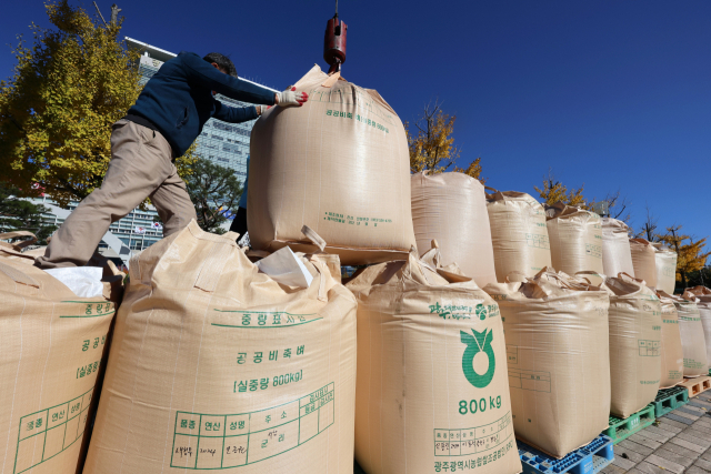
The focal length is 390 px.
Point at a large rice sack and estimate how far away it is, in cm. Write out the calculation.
Position in the image: (331, 174)
Edges: (302, 79), (360, 263)
Size in the image = sqrt((360 - 302)**2 + (263 - 79)**2) = 193 px
Physical size ~ 109.0 cm
Distance from the camera = focal length * physical size / size in the image = 390 * 109.0 / 193 = 220.3 cm
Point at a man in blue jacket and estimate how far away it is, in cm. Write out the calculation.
Position in the image: (159, 150)
Edges: (50, 268), (234, 70)
Size in the image = sqrt((234 - 50)**2 + (268 - 70)**2) = 270 px
Physical size ~ 151.1 cm
Distance from the camera = focal length * physical size / size in the image = 390 * 151.1 / 270 = 218.3 cm
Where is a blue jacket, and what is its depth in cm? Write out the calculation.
Position in the image: (193, 99)
Edges: (129, 110), (272, 91)
Size in the image = sqrt((272 - 129)**2 + (110 - 91)**2) = 144 px
Physical size ~ 84.8 cm
Distance from the camera = focal length * physical size / size in the image = 390 * 84.8 / 144 = 229.7 cm
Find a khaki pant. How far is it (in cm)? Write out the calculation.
Position in the image: (123, 195)
Edges: (41, 268), (170, 150)
Size in the image = sqrt((170 - 41)**2 + (268 - 150)**2) = 175 px
Physical size ~ 89.9 cm
Distance from the camera = focal length * physical size / size in the image = 390 * 89.9 / 175 = 200.3 cm
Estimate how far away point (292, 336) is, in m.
1.531
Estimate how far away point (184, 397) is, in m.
1.391
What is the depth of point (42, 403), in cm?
130.2
